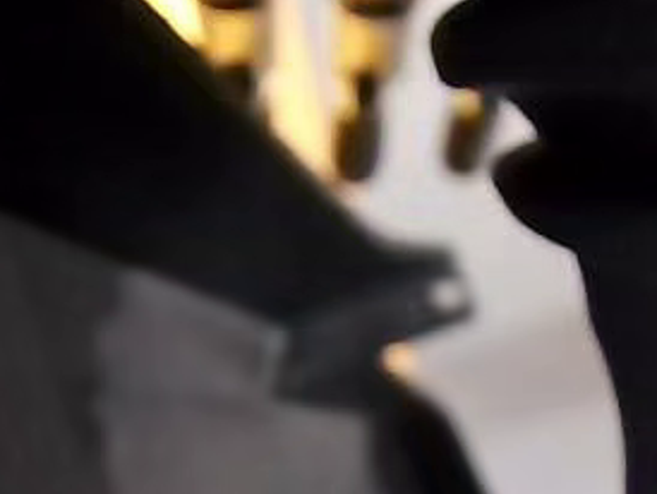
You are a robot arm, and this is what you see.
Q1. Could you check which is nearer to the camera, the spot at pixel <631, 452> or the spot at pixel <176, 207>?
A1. spot at pixel <631, 452>

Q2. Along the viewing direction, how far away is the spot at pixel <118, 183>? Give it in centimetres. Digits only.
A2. 13.8

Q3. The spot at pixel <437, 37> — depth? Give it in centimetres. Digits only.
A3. 6.8

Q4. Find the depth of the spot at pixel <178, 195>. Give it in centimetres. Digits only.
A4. 14.8

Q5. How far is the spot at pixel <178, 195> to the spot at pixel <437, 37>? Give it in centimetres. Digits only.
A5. 8.9

